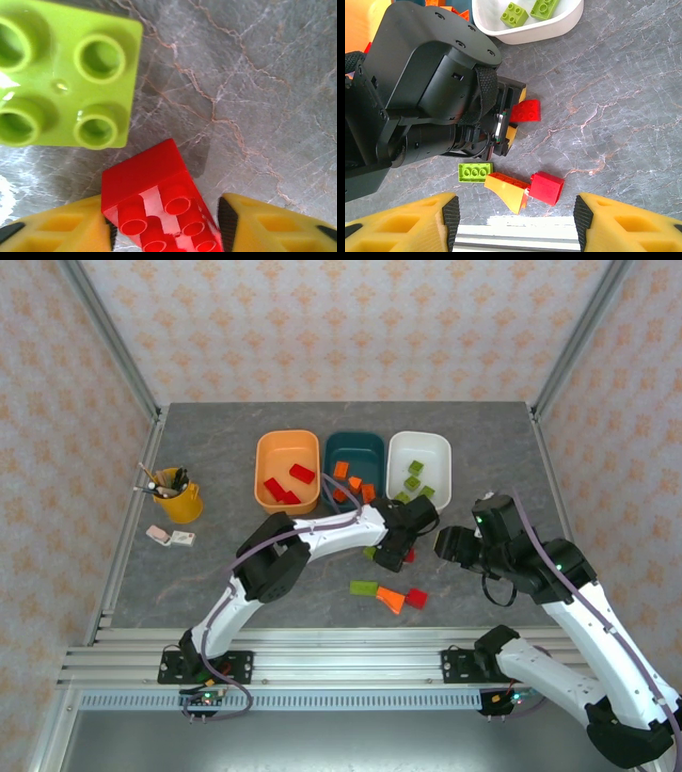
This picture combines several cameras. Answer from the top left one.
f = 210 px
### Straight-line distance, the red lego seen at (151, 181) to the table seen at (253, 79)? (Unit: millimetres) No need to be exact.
52 millimeters.

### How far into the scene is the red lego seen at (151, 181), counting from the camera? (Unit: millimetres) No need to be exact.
68 millimeters.

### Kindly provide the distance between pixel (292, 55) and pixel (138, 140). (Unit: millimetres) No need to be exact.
66 millimeters.

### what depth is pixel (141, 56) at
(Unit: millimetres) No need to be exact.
63 millimeters.

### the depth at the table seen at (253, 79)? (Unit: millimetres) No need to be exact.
77 millimeters.

